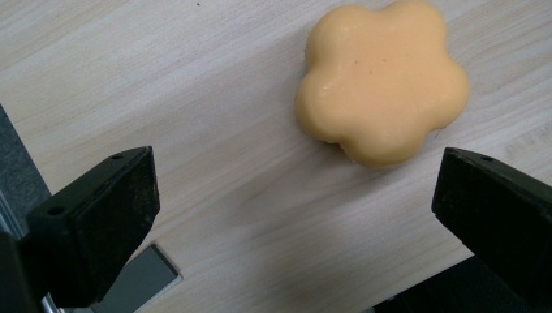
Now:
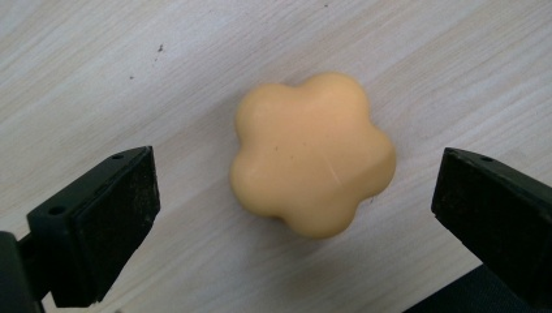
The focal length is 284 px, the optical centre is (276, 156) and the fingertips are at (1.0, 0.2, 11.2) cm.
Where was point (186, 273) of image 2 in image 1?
[229, 208]
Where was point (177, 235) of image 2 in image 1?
[224, 168]
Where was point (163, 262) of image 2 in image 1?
[206, 195]
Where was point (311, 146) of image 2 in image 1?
[391, 64]
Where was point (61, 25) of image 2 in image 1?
out of view
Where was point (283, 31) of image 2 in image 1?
out of view
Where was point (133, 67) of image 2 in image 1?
out of view
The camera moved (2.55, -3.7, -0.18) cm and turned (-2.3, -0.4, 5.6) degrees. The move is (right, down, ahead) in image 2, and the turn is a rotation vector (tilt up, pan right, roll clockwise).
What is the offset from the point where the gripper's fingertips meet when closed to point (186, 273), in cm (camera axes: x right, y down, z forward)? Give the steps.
Same point in image 1: (229, 208)
Lens distortion: small
With the camera's turn undone = (229, 208) rotated by (2.3, 0.4, -5.6) degrees = (236, 200)
Shift in y = 200 - 273 = -73 px
Pixels from centre = 200 - 156 = 44 px
Depth = (focal length × move down - pixels from centre × move ahead) / shift = (284 × (-3.7) - 44 × (-0.18)) / (-73) = (-1050.8 - (-7.92)) / (-73) = -1042.88 / (-73) = 14.3 cm
Right of the camera = (x - centre x) × depth / focal length = (186 - 276) × 14.3 / 284 = -4.5 cm
Down from the camera = (y - centre y) × depth / focal length = (273 - 156) × 14.3 / 284 = 5.9 cm
From the fingertips = (right, down, depth) - fingertips = (-4.5, 5.9, 14.3) - (1.0, 0.2, 11.2) = (-5.5, 5.7, 3.1) cm
Would the fingertips close on that exact spot? no
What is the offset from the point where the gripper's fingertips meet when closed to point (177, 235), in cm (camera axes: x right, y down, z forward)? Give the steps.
Same point in image 1: (224, 168)
Lens distortion: small
With the camera's turn undone = (224, 168) rotated by (2.3, 0.4, -5.6) degrees = (227, 162)
Shift in y = 162 - 235 = -73 px
Pixels from centre = 162 - 156 = 6 px
Depth = (focal length × move down - pixels from centre × move ahead) / shift = (284 × (-3.7) - 6 × (-0.18)) / (-73) = (-1050.8 - (-1.08)) / (-73) = -1049.72 / (-73) = 14.4 cm
Right of the camera = (x - centre x) × depth / focal length = (177 - 276) × 14.4 / 284 = -5.0 cm
Down from the camera = (y - centre y) × depth / focal length = (235 - 156) × 14.4 / 284 = 4.0 cm
From the fingertips = (right, down, depth) - fingertips = (-5.0, 4.0, 14.4) - (1.0, 0.2, 11.2) = (-6.0, 3.8, 3.2) cm
Would the fingertips close on that exact spot? no
